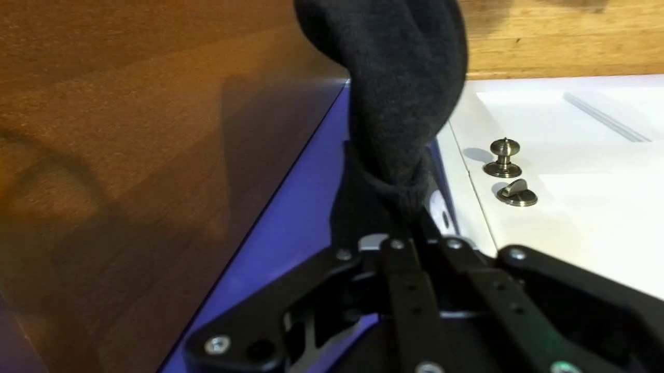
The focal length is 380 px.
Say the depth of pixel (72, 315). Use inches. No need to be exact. ~10 inches
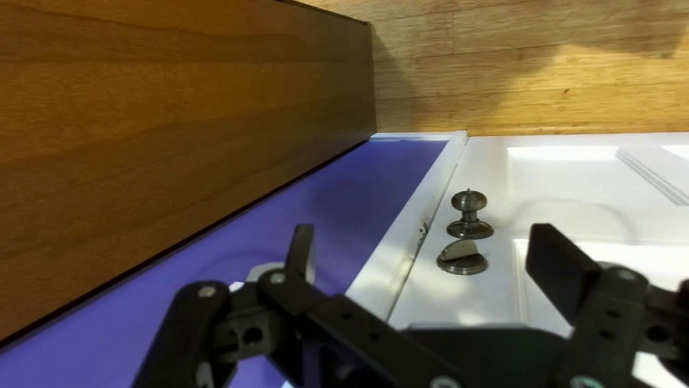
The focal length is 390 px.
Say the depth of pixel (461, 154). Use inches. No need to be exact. ~45 inches
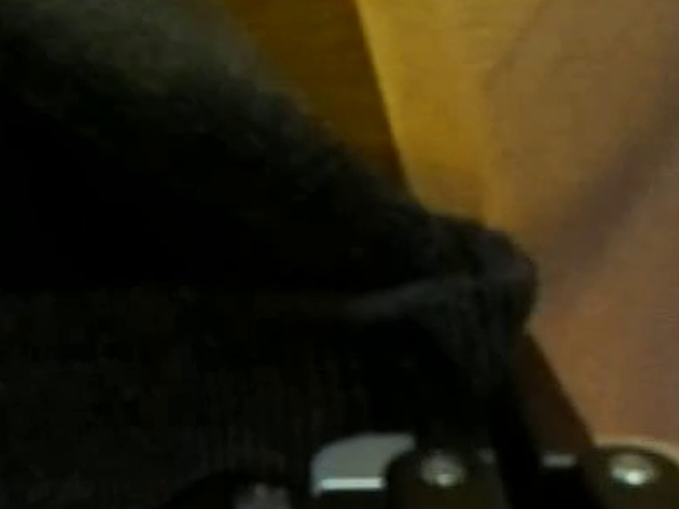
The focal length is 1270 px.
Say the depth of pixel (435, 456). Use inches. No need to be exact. ~5 inches
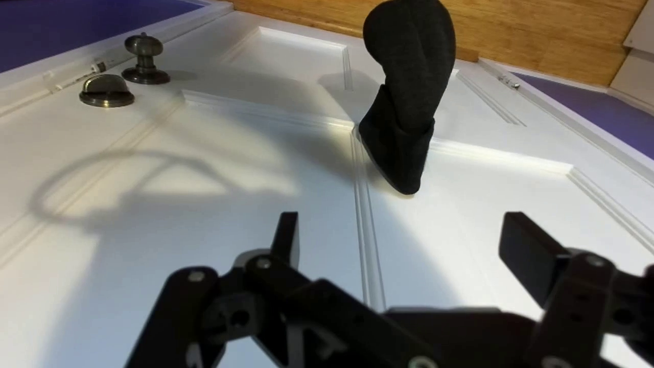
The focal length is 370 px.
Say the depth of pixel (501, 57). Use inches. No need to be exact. ~58 inches
